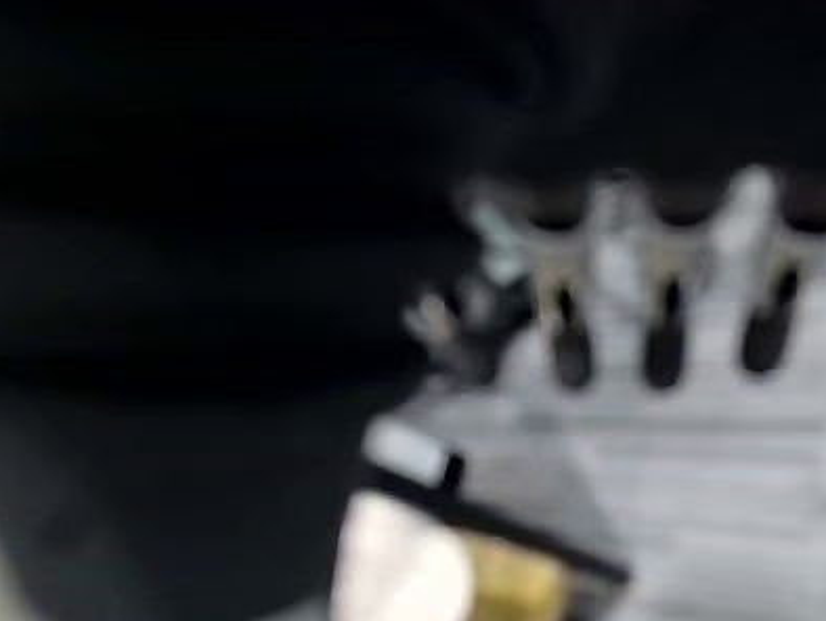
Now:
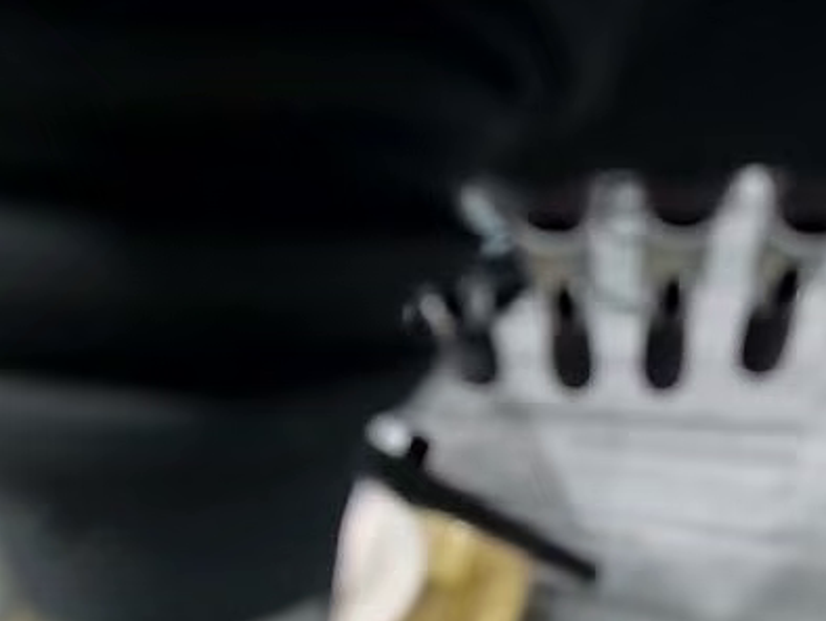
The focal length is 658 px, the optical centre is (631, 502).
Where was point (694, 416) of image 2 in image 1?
[712, 418]
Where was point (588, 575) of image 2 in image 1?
[619, 580]
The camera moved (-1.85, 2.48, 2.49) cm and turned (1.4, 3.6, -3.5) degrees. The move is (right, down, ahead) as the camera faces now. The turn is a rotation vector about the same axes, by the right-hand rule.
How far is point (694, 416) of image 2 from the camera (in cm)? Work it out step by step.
Same point in image 1: (712, 418)
Lens distortion: small
With the camera's turn undone = (712, 418) rotated by (-1.4, -3.6, 3.5) degrees = (675, 439)
Shift in y = 439 - 416 = 23 px
Pixels from centre = 439 - 502 = -63 px
Depth = (focal length * move down - pixels from centre * move ahead) / shift = (658 * 2.48 - (-63) * 2.49) / 23 = (1631.84 - (-156.87)) / 23 = 1788.71 / 23 = 77.8 cm
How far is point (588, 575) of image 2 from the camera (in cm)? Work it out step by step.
Same point in image 1: (619, 580)
Lens distortion: small
With the camera's turn undone = (619, 580) rotated by (-1.4, -3.6, 3.5) degrees = (572, 594)
Shift in y = 594 - 575 = 19 px
Pixels from centre = 594 - 502 = 92 px
Depth = (focal length * move down - pixels from centre * move ahead) / shift = (658 * 2.48 - 92 * 2.49) / 19 = (1631.84 - 229.08) / 19 = 1402.76 / 19 = 73.8 cm
